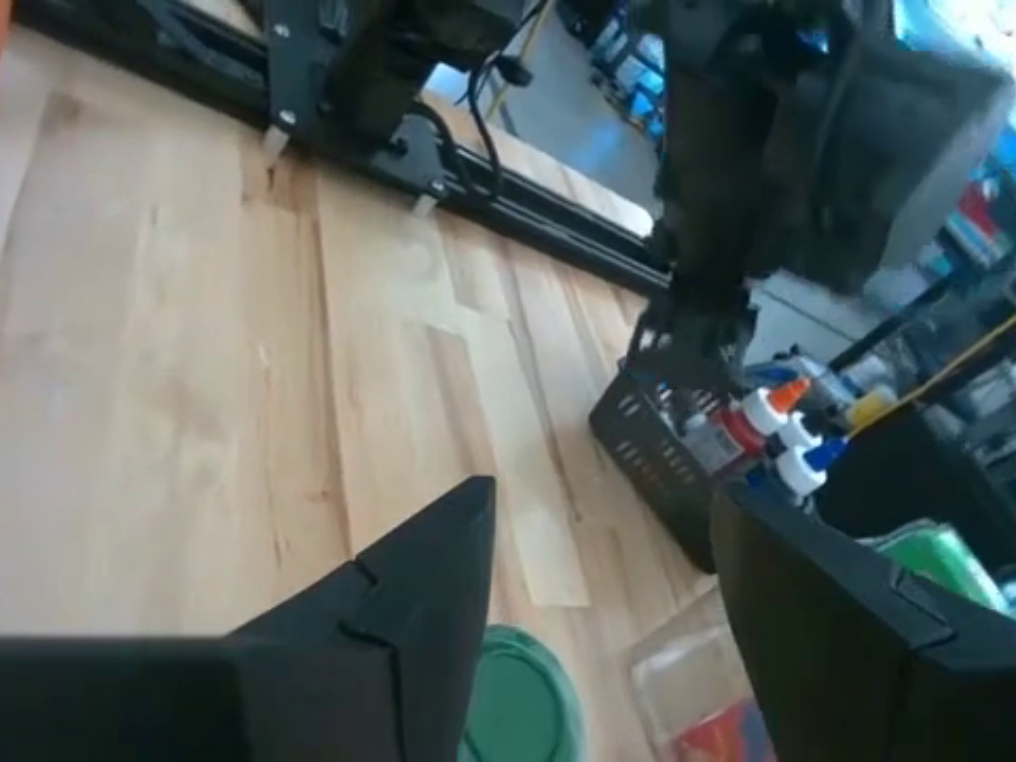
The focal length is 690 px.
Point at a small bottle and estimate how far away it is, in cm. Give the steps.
Pixel: (724, 443)
Opposite edges: (696, 455), (797, 402)
Size in pixels = √((797 - 696)² + (455 - 402)²) = 114 px
True size ≈ 7.1 cm
Depth = focal length · true size / size in pixels = 690 · 7.1 / 114 = 43.0 cm
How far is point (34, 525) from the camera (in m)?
0.220
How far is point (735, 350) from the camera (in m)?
0.332
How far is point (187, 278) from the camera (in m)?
0.321
